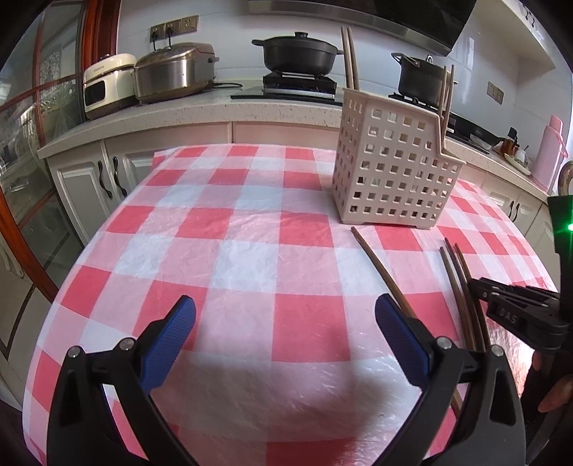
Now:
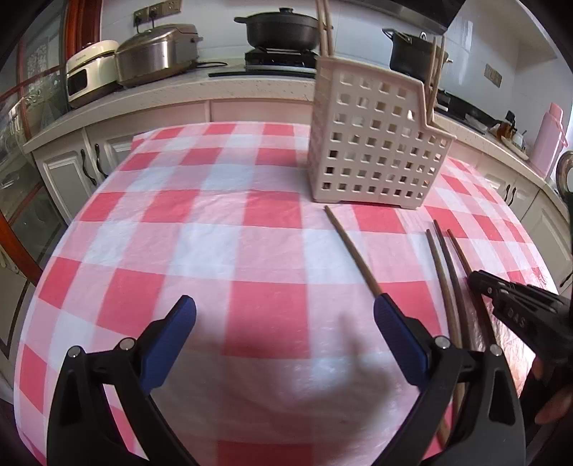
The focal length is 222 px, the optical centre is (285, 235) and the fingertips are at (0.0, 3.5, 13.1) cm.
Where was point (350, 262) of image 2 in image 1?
[378, 276]
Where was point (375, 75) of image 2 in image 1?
[400, 109]
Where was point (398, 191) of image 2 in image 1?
[415, 213]
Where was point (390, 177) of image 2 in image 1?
[408, 200]
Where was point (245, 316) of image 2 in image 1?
[290, 325]
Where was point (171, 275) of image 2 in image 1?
[213, 288]
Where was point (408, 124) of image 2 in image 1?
[426, 153]
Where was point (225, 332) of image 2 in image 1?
[273, 340]
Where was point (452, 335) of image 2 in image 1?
[466, 339]
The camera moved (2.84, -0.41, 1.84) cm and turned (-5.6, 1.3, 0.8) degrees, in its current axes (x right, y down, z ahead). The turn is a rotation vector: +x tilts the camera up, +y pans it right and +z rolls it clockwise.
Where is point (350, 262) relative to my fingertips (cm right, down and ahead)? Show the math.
Match in image 1: (378, 276)
Lens distortion: too large to triangulate
Depth ≈ 18.1 cm
Right of the camera ≈ 5.5 cm
Down from the camera ≈ 2.2 cm
Offset = (right, down, depth) − fingertips = (5.5, 2.2, 18.1) − (0.0, 3.5, 13.1) = (5.5, -1.3, 5.0) cm
Between the fingers? no
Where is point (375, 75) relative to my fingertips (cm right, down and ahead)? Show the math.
Match in image 1: (400, 109)
Lens distortion: too large to triangulate
Depth ≈ 13.0 cm
Right of the camera ≈ 7.1 cm
Down from the camera ≈ -12.7 cm
Offset = (right, down, depth) − fingertips = (7.1, -12.7, 13.0) − (0.0, 3.5, 13.1) = (7.1, -16.2, -0.1) cm
Between the fingers? no
